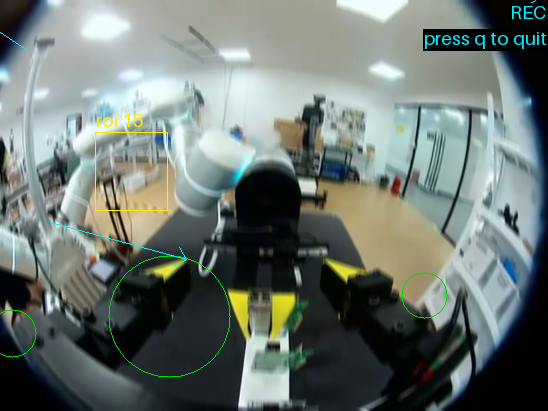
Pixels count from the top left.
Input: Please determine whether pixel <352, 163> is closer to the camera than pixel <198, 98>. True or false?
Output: false
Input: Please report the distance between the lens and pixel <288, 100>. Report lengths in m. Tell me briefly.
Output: The distance between the lens and pixel <288, 100> is 3.80 m.
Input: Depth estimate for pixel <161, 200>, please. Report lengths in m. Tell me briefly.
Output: Pixel <161, 200> sits 2.29 m from the camera.
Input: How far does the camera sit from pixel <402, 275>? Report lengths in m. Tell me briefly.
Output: In camera coordinates, pixel <402, 275> has a depth of 1.29 m.
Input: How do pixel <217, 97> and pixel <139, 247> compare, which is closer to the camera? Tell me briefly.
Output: Between pixel <217, 97> and pixel <139, 247>, the one closer to the camera is pixel <139, 247>.
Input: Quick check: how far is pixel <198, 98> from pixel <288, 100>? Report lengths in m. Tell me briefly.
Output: distance from pixel <198, 98> to pixel <288, 100> is roughly 2.13 m
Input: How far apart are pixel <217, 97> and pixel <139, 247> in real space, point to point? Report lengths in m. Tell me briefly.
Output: The distance separating pixel <217, 97> and pixel <139, 247> is roughly 3.82 m.
